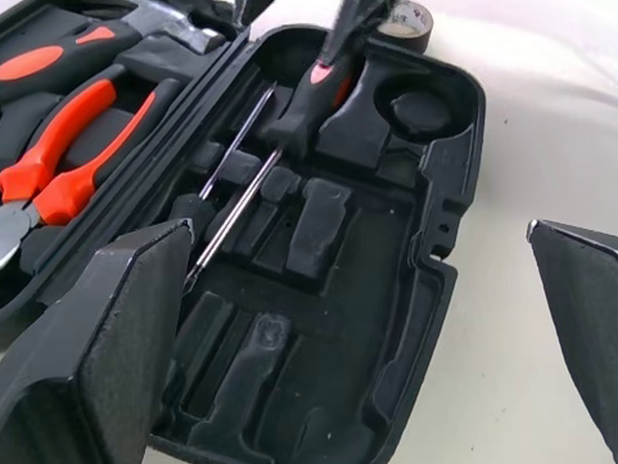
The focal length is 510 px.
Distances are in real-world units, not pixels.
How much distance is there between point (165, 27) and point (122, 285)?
283mm

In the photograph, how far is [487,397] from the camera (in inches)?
8.32

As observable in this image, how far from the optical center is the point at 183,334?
0.205 meters

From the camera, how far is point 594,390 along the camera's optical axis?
79 mm

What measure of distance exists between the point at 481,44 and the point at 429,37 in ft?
0.123

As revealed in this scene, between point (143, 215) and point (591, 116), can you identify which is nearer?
point (143, 215)

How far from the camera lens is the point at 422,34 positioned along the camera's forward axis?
0.341m

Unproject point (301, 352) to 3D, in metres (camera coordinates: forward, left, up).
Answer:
(0.212, 0.003, -0.050)

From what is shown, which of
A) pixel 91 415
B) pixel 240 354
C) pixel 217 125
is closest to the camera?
pixel 91 415

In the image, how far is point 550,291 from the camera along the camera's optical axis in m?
0.094

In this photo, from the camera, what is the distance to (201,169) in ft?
0.810

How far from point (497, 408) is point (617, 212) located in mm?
139

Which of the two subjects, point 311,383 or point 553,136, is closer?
point 311,383

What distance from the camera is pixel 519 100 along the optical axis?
1.061 feet

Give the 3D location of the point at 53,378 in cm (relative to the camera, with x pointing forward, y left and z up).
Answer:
(5.9, 2.9, -1.7)

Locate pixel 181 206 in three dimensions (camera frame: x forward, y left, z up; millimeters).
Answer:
(232, 58, 12)

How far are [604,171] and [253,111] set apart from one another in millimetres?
206

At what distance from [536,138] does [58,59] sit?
0.280 metres

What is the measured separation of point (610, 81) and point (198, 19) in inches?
11.18

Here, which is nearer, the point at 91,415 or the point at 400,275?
the point at 91,415

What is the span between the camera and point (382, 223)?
0.250 metres

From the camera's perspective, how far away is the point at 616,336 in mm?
73

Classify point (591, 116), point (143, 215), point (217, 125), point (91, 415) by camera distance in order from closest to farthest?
point (91, 415) → point (143, 215) → point (217, 125) → point (591, 116)
